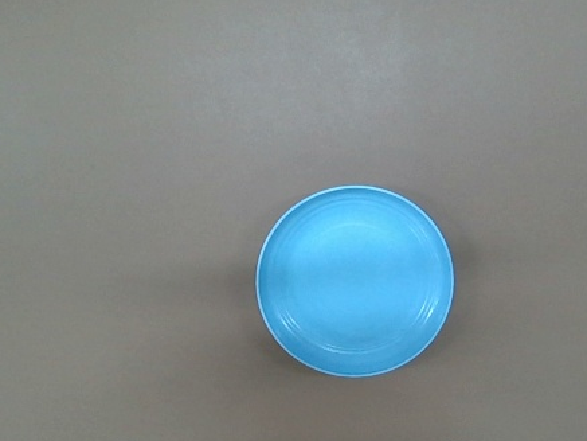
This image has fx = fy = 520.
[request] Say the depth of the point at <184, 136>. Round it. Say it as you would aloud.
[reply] fifty-three centimetres
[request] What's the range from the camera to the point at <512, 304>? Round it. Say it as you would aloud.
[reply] fifty-three centimetres
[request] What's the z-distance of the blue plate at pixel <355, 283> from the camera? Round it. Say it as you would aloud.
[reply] fifty-three centimetres
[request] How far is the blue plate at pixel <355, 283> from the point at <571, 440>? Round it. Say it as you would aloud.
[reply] thirty-one centimetres
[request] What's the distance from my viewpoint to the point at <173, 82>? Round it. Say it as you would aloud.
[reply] fifty-two centimetres
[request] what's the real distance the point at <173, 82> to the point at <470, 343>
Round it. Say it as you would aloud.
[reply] forty centimetres
